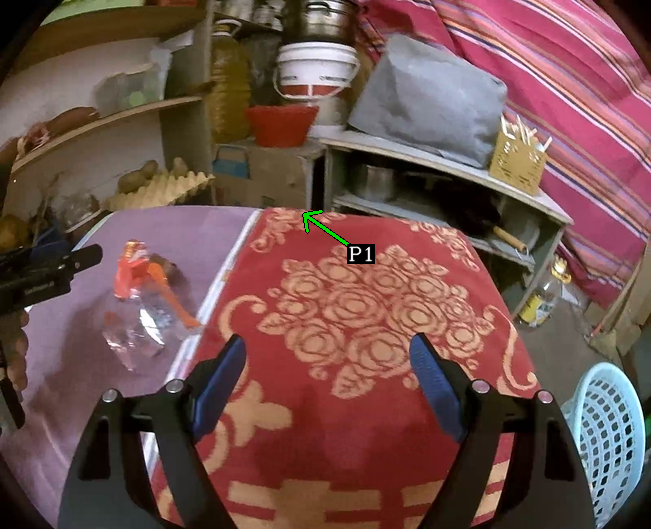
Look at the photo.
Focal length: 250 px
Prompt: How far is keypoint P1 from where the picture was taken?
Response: About 36.1 centimetres

